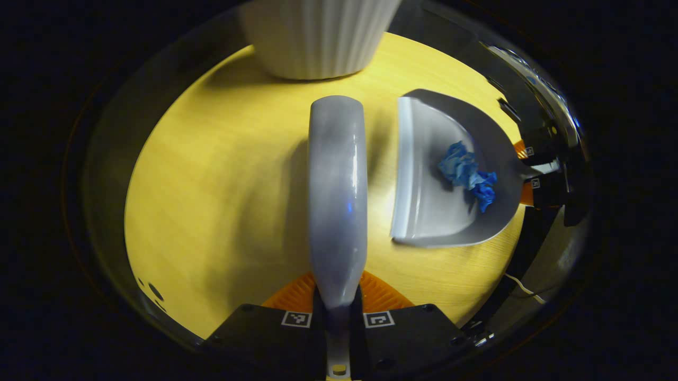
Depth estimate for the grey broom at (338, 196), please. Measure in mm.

87

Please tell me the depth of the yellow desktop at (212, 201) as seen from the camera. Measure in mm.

152

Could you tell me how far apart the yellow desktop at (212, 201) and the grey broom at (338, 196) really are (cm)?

15.6

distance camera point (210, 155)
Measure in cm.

15.9

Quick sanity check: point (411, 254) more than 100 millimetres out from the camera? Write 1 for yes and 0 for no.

1

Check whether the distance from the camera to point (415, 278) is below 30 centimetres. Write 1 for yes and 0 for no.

1

